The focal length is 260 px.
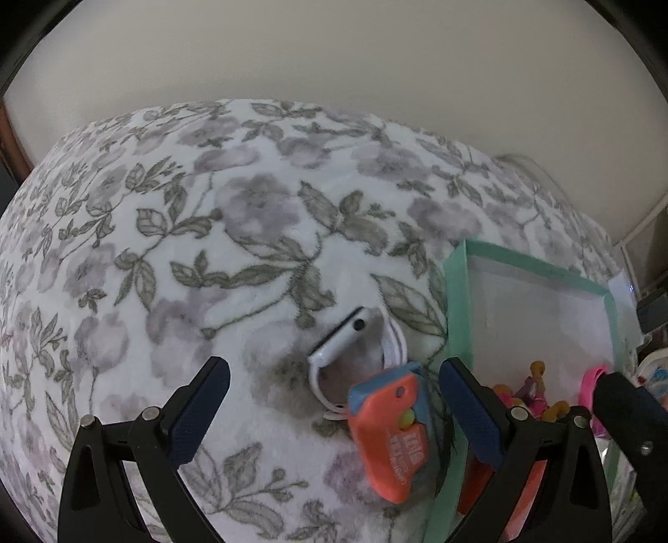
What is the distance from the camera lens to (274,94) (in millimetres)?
285

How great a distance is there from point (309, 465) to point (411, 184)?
0.229 meters

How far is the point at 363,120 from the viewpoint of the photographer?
25.9 cm

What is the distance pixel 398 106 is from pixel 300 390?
0.347 meters

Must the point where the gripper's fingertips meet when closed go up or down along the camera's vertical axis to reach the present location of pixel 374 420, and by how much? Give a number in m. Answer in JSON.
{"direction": "down", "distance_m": 0.021}

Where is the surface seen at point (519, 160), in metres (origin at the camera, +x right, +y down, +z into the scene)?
(0.283, -0.192, 0.276)

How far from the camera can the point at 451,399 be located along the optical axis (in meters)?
0.095

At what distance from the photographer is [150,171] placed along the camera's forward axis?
201 millimetres

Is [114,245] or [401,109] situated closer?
[114,245]

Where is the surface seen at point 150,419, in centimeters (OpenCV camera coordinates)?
(-5.9, 4.3, 5.8)

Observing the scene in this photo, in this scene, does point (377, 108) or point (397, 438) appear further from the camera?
point (377, 108)

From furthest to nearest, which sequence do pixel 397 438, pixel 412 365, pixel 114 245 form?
pixel 114 245, pixel 412 365, pixel 397 438

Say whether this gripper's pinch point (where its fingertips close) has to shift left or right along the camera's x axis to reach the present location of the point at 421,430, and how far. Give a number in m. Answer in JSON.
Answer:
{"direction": "right", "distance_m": 0.042}

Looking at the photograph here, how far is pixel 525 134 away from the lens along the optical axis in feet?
0.781

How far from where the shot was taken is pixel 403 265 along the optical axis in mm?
174

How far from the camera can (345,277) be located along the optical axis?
166 mm

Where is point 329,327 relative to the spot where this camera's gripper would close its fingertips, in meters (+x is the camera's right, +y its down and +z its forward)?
(-0.002, -0.011, 0.020)

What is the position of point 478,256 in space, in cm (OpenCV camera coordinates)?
(10.7, -2.2, 16.6)

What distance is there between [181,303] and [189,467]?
10.5 cm

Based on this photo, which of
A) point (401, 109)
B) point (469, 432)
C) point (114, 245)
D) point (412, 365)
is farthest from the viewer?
point (401, 109)

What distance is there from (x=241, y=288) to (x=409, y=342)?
0.362ft

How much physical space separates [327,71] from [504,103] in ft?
0.791

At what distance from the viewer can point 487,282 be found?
17.2cm

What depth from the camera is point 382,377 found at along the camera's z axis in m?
0.112

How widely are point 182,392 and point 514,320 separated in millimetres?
213

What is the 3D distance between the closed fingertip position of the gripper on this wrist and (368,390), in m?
0.034

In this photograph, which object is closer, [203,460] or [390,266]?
[203,460]
